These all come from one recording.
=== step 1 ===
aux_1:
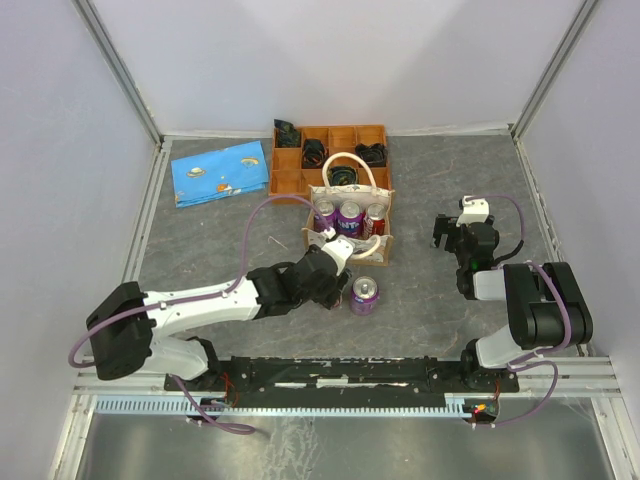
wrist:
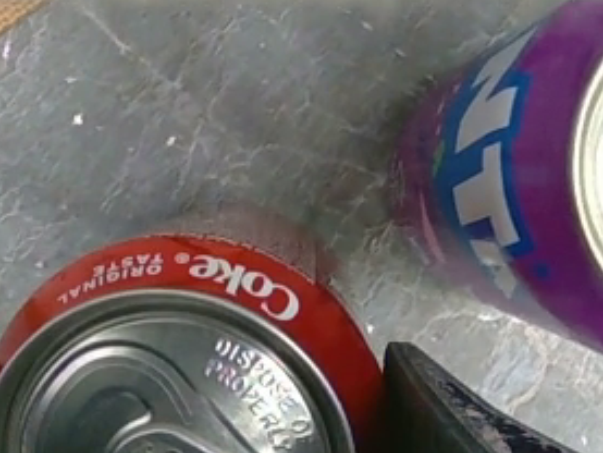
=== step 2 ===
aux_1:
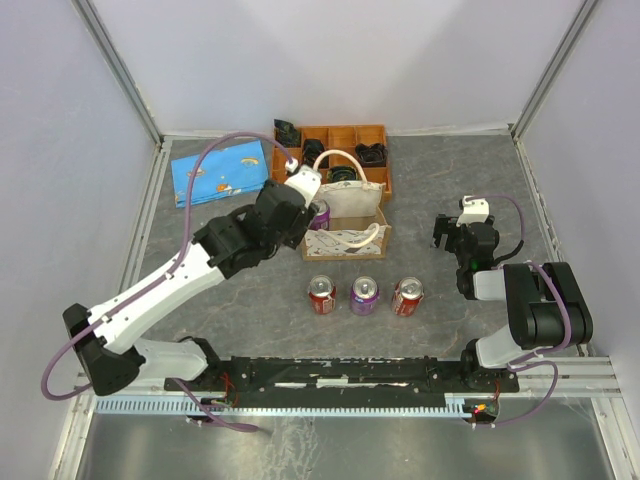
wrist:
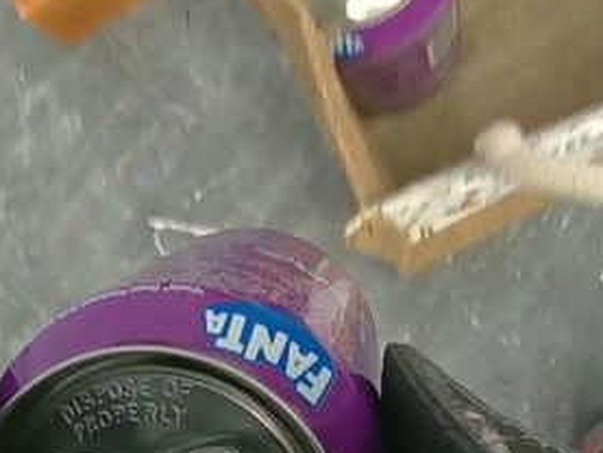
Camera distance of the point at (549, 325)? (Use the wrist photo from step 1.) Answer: About 15.0 centimeters
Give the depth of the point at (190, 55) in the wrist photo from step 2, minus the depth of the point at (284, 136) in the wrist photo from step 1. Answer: 18.8 centimeters
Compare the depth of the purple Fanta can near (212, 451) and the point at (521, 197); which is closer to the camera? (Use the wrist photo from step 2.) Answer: The purple Fanta can near (212, 451)
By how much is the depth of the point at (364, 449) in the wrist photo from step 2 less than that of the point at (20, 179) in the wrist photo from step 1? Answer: 10.5 centimeters
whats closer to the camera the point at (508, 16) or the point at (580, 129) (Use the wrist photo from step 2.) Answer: The point at (580, 129)
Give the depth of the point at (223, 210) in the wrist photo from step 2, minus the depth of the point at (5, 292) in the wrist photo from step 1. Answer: 18.3 centimeters
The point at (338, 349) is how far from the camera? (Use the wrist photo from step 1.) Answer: About 11.8 centimeters
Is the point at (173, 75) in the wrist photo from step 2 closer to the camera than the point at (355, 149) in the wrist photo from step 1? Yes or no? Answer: No
